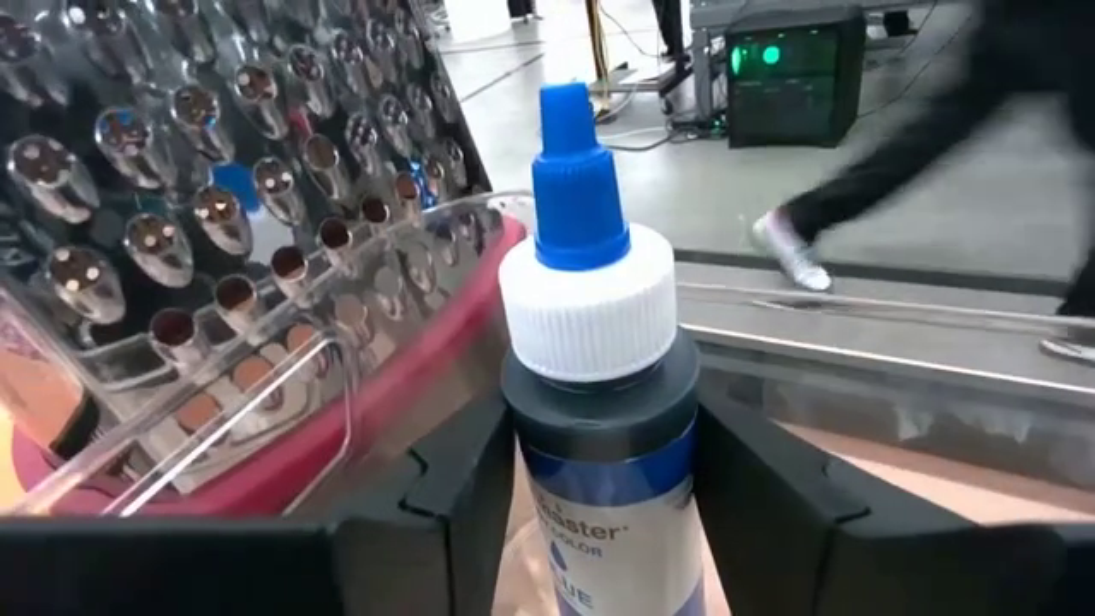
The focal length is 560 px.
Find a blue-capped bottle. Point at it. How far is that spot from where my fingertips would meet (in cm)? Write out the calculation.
Where the fingertips would meet: at (603, 405), depth: about 10.9 cm
Blue-capped bottle: at (603, 361), depth: about 7.9 cm
Forward = object depth - fingertip depth = 7.9 - 10.9 = -3.0 cm
Right of the fingertips: about -0.3 cm
Down from the fingertips: about -1.1 cm
Distance = sqrt(forward^2 + right^2 + down^2) = sqrt((-3.0)^2 + (-0.3)^2 + (-1.1)^2) = 3.2 cm
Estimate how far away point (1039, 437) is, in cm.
16.0
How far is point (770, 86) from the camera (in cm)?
265.2
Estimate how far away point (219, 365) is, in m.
0.11
